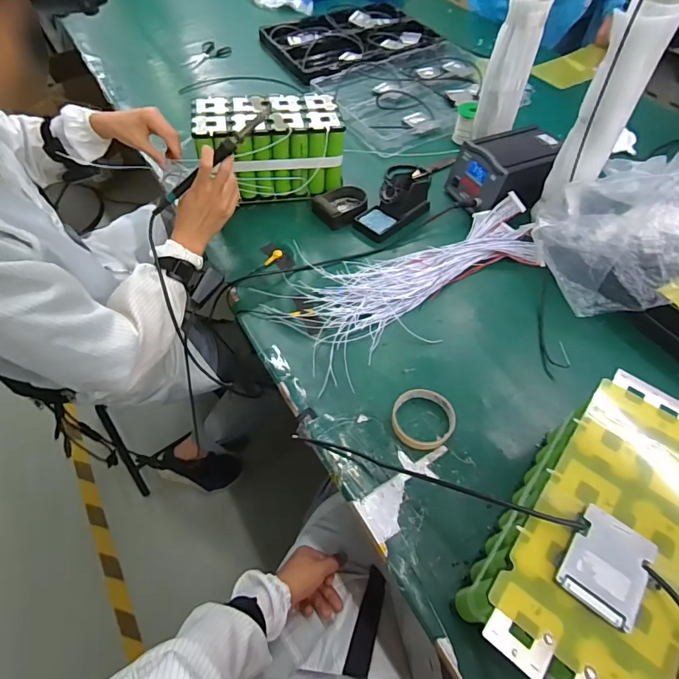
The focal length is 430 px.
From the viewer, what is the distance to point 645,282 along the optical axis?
2.065ft

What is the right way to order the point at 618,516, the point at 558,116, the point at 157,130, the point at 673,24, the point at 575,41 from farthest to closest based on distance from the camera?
the point at 575,41 → the point at 558,116 → the point at 157,130 → the point at 673,24 → the point at 618,516

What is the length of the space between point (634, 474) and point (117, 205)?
2.095 metres

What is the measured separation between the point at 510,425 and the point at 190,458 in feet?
2.834

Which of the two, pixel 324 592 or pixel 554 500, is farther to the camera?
pixel 324 592

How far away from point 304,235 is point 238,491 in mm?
758

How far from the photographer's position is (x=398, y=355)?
0.661 m

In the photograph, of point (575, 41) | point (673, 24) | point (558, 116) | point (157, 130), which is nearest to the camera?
point (673, 24)

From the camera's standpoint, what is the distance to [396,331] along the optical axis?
67.8 cm

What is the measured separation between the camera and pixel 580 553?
36.9 centimetres

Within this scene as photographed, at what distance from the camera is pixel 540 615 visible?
1.159 ft

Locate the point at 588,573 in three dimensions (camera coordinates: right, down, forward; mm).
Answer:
(207, 195, 360)

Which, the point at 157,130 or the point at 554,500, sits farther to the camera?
the point at 157,130

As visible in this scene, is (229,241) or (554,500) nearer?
(554,500)

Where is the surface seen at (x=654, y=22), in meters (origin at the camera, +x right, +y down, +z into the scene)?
(0.382, -0.385, 0.525)

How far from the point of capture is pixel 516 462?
1.853 ft

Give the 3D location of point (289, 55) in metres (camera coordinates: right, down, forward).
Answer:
(-0.136, -0.771, 1.176)

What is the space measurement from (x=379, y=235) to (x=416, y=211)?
3.83 inches

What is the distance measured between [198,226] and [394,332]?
346mm

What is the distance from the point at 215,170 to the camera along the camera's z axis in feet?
2.130

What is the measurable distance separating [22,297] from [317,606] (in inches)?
21.51

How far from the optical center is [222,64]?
1.259m

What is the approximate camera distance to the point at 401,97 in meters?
1.067
